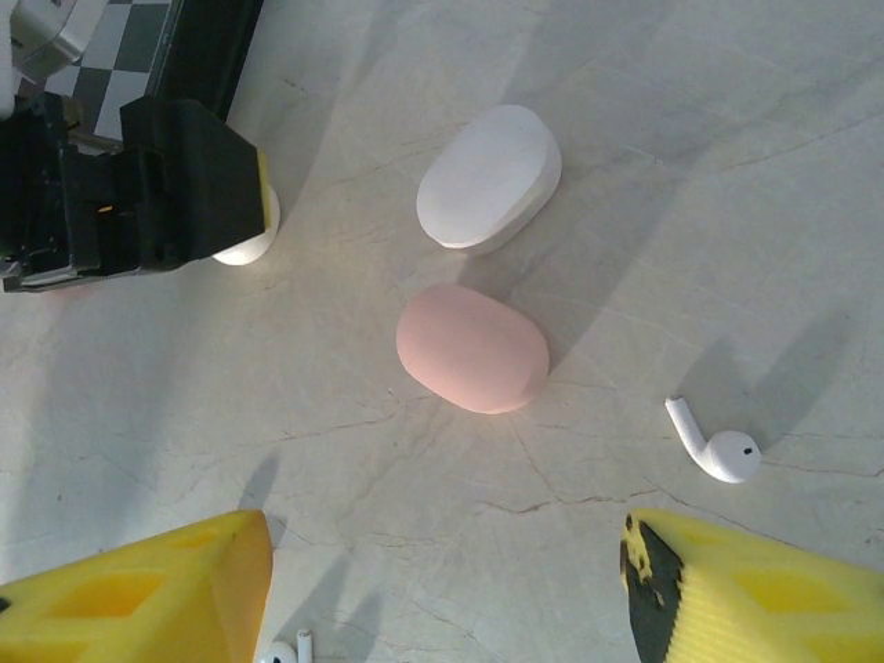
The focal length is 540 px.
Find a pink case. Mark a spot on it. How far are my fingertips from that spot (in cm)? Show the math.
Where the fingertips would meet: pixel (444, 538), depth ≈ 9.3 cm
Pink case: pixel (474, 351), depth ≈ 19.5 cm
Forward = object depth − fingertip depth = 19.5 − 9.3 = 10.2 cm
Right of the fingertips ≈ 1.2 cm
Down from the fingertips ≈ -2.9 cm
Distance = √(forward² + right² + down²) = √(10.2² + 1.2² + (-2.9)²) = 10.7 cm
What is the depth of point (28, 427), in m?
0.396
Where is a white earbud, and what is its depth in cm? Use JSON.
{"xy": [728, 459], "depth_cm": 16.7}
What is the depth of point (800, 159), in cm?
17.4
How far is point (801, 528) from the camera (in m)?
0.162
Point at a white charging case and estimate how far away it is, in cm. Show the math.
Pixel: (495, 176)
Opposite edges: (433, 238), (544, 126)
Size in the image = √((544 − 433)² + (238 − 126)²) = 158 px
Real size ≈ 5.7 cm
Depth = focal length × real size / size in the image = 540 × 5.7 / 158 = 19.5 cm
